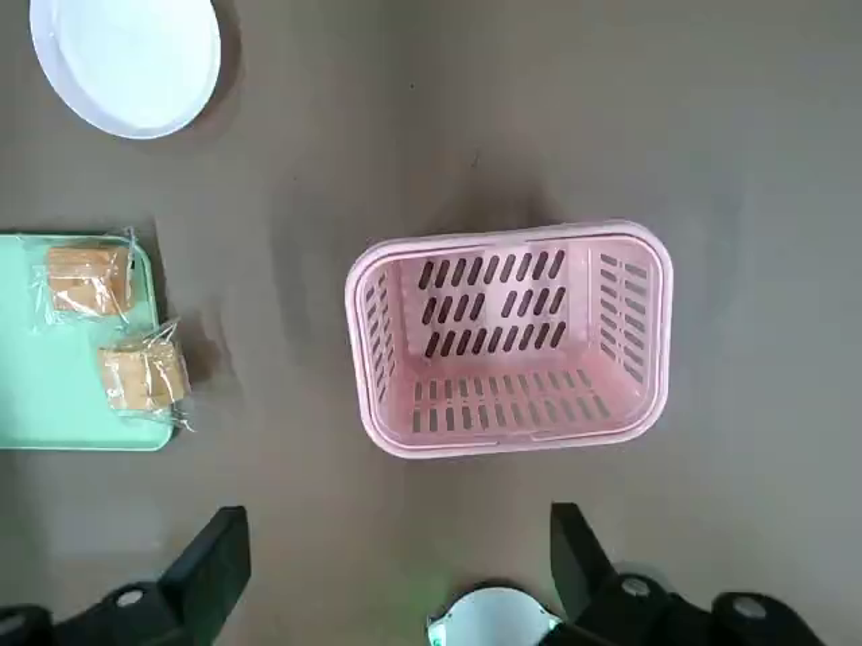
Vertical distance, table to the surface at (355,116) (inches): 0.0
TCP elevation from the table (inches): 17.5
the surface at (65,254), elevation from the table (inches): 1.6
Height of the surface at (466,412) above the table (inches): 3.8
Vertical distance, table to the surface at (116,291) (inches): 1.5
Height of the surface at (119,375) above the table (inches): 2.2
